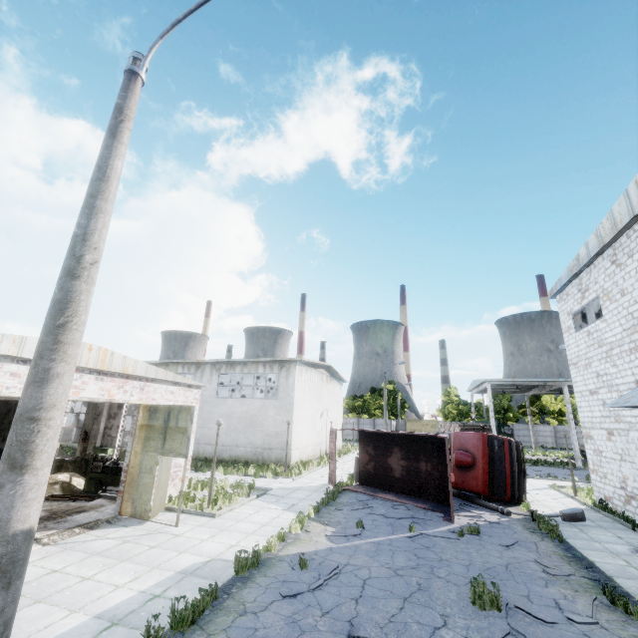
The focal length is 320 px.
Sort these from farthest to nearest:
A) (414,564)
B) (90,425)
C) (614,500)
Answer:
(90,425)
(614,500)
(414,564)

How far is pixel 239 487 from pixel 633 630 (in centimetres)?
1326

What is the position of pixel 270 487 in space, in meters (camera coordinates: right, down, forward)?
(-2.49, 8.72, 16.45)

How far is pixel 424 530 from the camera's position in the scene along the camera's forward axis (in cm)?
1131

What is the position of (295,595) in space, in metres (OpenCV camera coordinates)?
(-0.51, 6.01, 6.93)

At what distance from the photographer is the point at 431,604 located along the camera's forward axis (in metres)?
6.79

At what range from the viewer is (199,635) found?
18.3 ft

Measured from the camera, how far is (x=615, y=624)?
6328mm

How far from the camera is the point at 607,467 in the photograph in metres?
14.6

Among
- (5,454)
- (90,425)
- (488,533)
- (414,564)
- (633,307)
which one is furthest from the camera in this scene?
(90,425)

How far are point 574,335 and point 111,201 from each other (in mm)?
20836

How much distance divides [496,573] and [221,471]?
657 inches

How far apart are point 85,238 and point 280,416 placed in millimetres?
22297

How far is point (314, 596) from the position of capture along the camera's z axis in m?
6.93

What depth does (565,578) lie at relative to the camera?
26.7 ft

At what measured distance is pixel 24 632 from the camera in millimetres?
5504

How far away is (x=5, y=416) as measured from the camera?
19219 mm

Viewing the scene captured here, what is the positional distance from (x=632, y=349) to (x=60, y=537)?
2076cm

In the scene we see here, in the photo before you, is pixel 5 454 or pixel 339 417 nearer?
pixel 5 454

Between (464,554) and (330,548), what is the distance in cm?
393

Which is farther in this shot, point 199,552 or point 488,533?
point 488,533

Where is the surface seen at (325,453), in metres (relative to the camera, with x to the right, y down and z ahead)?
(0.64, 13.29, 31.62)
